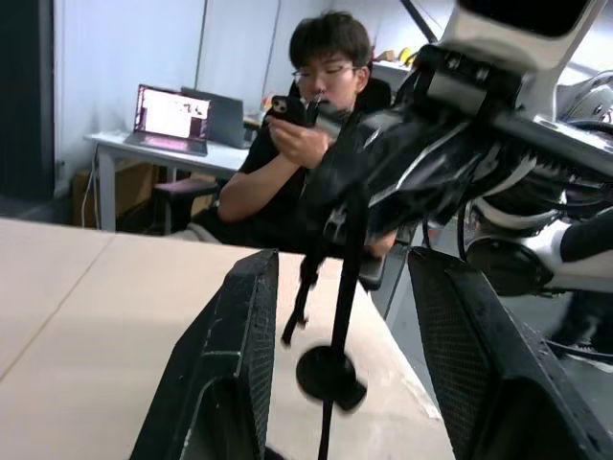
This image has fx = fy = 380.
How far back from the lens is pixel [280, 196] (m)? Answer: That's 0.916m.
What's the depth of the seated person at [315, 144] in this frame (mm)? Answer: Approximately 764mm.
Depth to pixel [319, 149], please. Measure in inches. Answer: That's 30.3in.
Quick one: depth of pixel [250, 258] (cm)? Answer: 10.2cm from the camera.
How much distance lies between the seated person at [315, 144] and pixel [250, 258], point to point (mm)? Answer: They're about 688mm apart.
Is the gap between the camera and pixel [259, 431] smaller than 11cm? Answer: Yep
